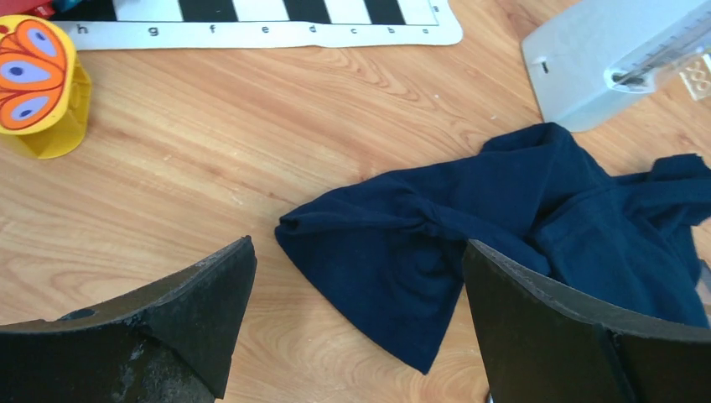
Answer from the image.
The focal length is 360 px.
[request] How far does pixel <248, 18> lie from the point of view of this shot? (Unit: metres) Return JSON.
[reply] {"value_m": 0.261}
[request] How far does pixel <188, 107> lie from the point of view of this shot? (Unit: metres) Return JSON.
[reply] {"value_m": 0.229}
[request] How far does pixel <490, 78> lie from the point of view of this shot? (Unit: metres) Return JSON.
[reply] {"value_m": 0.354}
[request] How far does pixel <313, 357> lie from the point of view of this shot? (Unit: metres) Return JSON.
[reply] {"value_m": 0.220}
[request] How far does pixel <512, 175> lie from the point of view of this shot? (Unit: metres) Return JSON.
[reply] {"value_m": 0.290}
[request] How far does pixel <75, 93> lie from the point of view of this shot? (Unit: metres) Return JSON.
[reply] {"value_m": 0.190}
